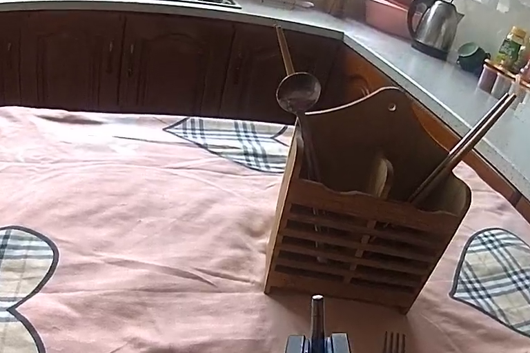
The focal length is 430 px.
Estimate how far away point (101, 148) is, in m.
0.477
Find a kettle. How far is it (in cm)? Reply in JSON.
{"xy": [430, 29], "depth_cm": 141.2}
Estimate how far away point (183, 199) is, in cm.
43.8
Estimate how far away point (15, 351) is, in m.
0.242
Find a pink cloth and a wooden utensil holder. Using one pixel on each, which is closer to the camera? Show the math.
Pink cloth: pixel (154, 319), depth ≈ 31.1 cm
Wooden utensil holder: pixel (338, 241), depth ≈ 34.3 cm
Comparison: 31.1 < 34.3
Answer: pink cloth
